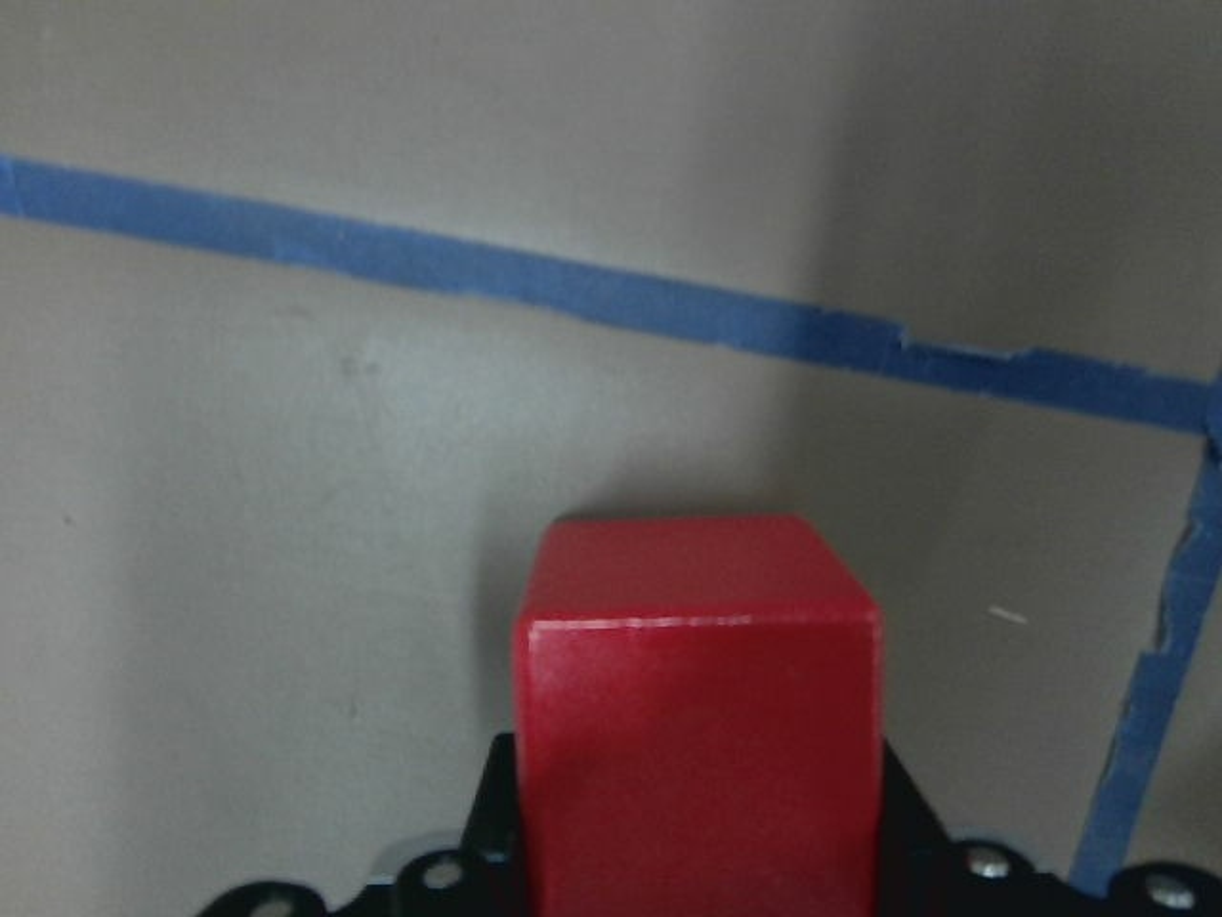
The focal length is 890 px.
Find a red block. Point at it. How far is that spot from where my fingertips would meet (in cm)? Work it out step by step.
Where the fingertips would meet: at (684, 779), depth ~ 16.0 cm
Red block: at (697, 654), depth ~ 11.8 cm
Ahead = object depth - fingertip depth = 11.8 - 16.0 = -4.2 cm
Right of the fingertips ~ -0.2 cm
Down from the fingertips ~ -3.2 cm
Distance = sqrt(ahead**2 + right**2 + down**2) = sqrt((-4.2)**2 + (-0.2)**2 + (-3.2)**2) = 5.3 cm
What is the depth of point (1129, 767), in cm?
17.1
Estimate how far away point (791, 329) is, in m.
0.15
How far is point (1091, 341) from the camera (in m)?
0.15
